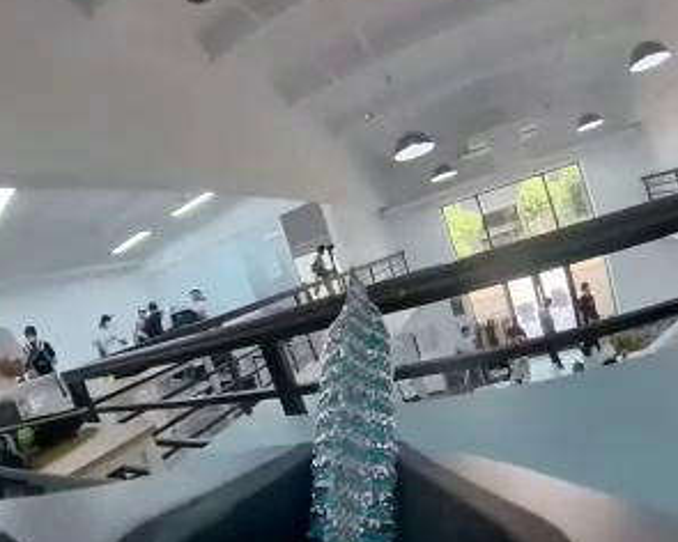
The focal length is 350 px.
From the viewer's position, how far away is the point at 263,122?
4216mm

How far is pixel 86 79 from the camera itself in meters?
2.092

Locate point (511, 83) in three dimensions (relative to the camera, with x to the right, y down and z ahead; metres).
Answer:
(2.923, -3.220, 5.105)

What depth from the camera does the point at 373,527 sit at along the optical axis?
7.7 cm

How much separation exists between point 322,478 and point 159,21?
3924 mm

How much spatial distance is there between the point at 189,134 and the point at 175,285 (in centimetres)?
389.4

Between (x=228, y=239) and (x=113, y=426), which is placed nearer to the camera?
(x=113, y=426)

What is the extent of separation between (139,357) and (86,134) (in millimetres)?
1832

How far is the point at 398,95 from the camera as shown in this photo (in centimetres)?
510.2

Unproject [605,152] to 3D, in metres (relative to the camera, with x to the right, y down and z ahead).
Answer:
(5.110, -2.302, 5.443)

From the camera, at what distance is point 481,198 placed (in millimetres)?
6368

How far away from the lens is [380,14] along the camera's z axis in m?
3.515

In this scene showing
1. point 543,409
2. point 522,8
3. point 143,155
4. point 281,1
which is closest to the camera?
point 543,409

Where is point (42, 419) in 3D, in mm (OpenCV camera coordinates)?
(-1283, 633, 1167)

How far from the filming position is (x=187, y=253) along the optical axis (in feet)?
20.241

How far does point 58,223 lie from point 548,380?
22.207 ft

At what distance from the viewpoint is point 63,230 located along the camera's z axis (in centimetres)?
497.0

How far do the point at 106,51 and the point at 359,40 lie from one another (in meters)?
2.920

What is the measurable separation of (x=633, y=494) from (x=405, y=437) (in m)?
0.398

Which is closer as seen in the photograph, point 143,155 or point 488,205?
point 143,155

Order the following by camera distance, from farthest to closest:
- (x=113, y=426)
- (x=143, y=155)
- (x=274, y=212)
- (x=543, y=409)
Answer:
(x=274, y=212), (x=143, y=155), (x=113, y=426), (x=543, y=409)

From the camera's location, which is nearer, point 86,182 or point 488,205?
point 86,182

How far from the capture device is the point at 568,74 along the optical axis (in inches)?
189.13
